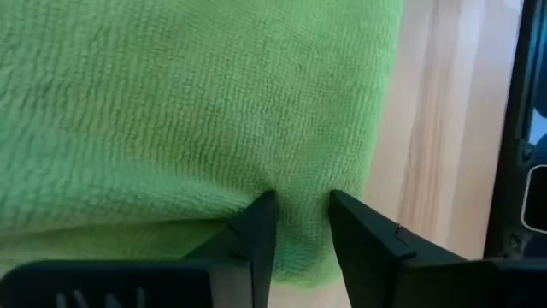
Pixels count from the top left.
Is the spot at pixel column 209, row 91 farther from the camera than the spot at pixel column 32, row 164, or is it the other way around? the spot at pixel column 209, row 91
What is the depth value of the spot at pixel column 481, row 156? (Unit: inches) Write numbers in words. seven inches
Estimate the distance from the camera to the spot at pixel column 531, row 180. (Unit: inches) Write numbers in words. seven inches
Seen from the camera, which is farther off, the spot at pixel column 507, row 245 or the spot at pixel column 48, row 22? the spot at pixel column 507, row 245
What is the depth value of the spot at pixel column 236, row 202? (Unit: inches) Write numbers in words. four inches
